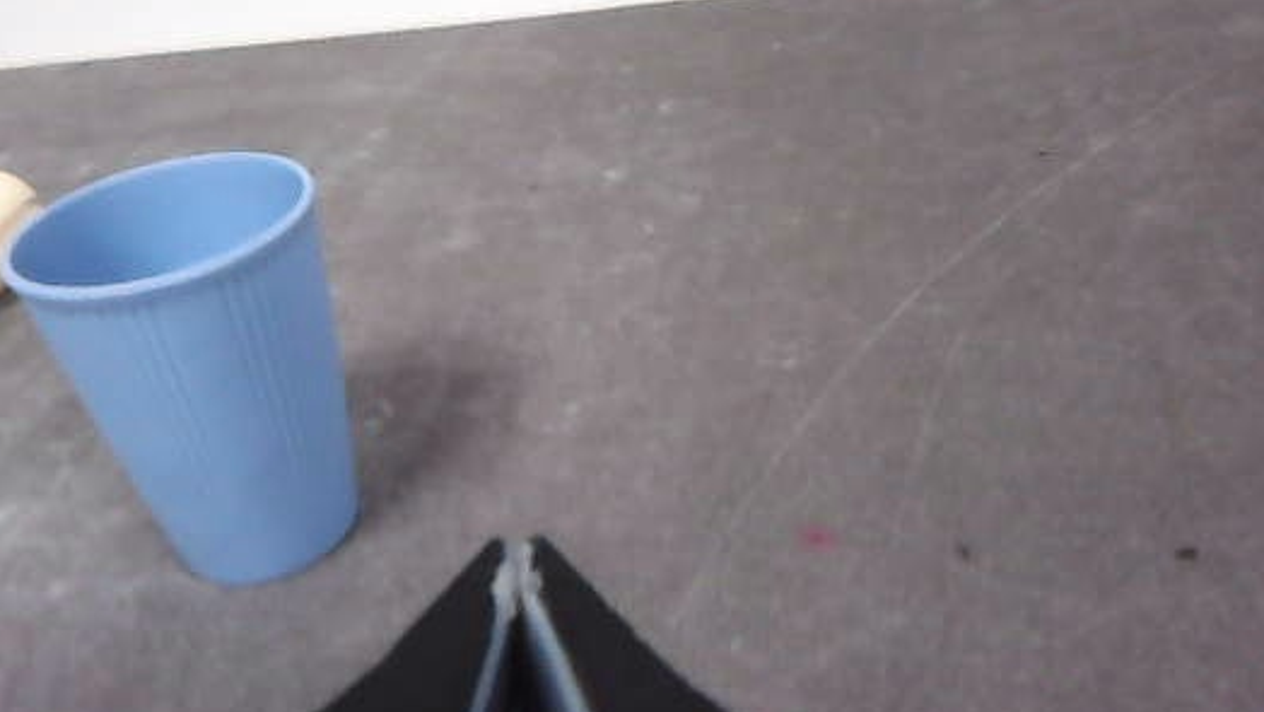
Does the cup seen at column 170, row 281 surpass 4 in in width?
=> No.
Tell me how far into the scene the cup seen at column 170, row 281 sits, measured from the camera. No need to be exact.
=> 0.26 m, roughly.
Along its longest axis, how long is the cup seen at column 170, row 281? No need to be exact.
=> Somewhere around 0.12 m.
